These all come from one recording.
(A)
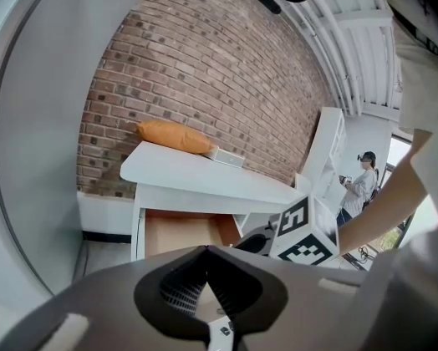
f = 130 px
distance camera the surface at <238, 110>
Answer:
It's 0.871 meters away.
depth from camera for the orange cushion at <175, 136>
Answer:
The orange cushion at <175, 136> sits about 0.559 meters away.
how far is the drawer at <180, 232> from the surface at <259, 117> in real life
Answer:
Best guess: 1.022 meters.
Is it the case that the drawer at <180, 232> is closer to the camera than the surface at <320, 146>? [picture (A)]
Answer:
Yes
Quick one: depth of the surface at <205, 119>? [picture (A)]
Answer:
Looks like 0.774 meters.
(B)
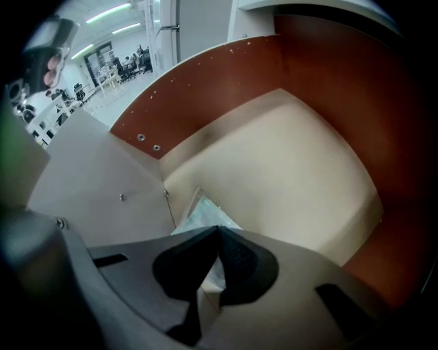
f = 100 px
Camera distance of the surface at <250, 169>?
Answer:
0.119 meters from the camera.
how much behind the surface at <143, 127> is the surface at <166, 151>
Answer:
Around 0.052 meters, I think.
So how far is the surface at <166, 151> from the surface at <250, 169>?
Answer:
Roughly 0.153 meters in a straight line.
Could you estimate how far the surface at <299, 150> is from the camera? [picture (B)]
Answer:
About 0.105 meters.
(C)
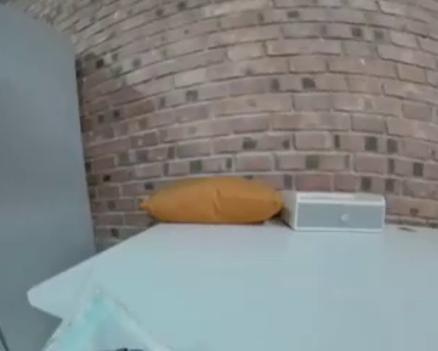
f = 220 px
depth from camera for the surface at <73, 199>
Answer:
It's roughly 0.652 meters from the lens.
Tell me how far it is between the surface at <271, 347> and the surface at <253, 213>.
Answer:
~0.412 meters
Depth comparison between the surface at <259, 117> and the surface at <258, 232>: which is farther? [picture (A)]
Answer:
It would be the surface at <259, 117>.
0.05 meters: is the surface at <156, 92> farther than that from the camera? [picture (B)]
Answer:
Yes
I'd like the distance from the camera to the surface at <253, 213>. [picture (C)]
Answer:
It's about 0.567 meters away.
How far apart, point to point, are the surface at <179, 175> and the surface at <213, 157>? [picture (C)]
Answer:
Best guess: 0.130 meters.
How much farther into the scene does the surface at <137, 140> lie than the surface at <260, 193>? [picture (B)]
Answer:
Something like 0.026 meters.
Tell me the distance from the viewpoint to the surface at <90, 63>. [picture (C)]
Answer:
It's roughly 0.805 meters from the lens.
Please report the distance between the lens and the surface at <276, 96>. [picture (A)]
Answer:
That's 1.011 meters.
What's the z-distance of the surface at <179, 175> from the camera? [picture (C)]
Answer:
Maybe 0.766 meters.
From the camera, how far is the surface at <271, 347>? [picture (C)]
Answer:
I'd estimate 0.159 meters.
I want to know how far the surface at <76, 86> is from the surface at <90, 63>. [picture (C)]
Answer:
They're about 0.137 meters apart.
